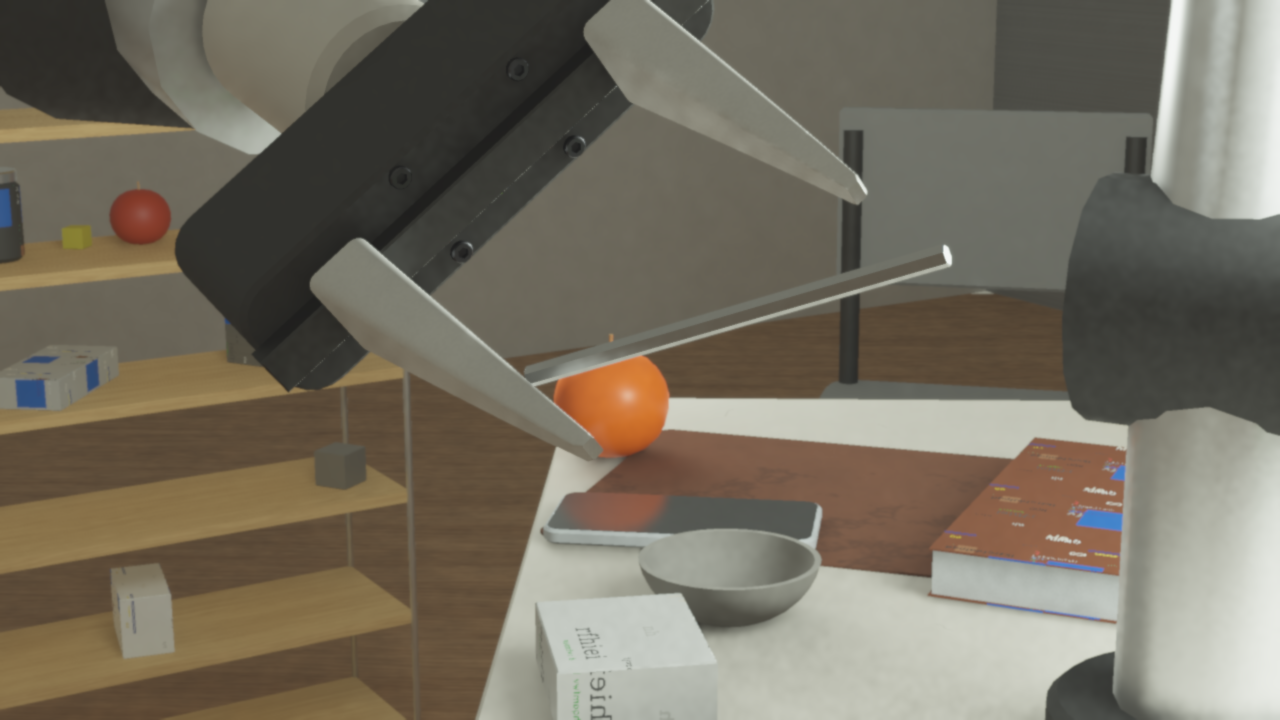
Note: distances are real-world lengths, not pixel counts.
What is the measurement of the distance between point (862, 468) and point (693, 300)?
13.158 feet

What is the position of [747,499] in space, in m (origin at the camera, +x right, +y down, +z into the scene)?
(0.059, 0.077, 1.073)

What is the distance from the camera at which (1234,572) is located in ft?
2.27

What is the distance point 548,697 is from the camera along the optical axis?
826mm

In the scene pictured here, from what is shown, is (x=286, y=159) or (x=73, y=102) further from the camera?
(x=73, y=102)

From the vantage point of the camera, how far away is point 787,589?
2.929 ft

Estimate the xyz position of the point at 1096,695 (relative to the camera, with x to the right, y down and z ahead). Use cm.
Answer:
(17.6, 12.9, 74.7)

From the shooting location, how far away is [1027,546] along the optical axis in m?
0.94

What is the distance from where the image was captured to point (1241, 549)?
27.13 inches

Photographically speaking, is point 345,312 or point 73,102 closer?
point 345,312

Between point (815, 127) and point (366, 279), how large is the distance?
4934 millimetres

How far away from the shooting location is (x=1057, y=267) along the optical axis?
8.733ft

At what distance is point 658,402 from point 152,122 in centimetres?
62.0

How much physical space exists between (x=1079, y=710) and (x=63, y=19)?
1.453 feet

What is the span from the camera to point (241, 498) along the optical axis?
2.58 m

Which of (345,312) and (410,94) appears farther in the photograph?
(410,94)

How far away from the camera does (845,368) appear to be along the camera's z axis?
9.033ft
